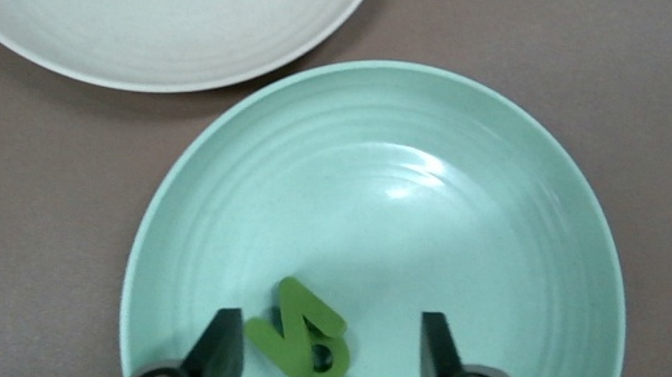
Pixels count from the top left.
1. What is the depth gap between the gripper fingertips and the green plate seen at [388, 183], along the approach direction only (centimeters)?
Estimated 6.3 centimeters.
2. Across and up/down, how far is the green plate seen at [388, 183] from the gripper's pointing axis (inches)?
It's 0.9 inches to the right and 1.8 inches up in the gripper's frame.
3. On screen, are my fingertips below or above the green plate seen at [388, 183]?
The fingertips appear below the green plate seen at [388, 183] in the picture.
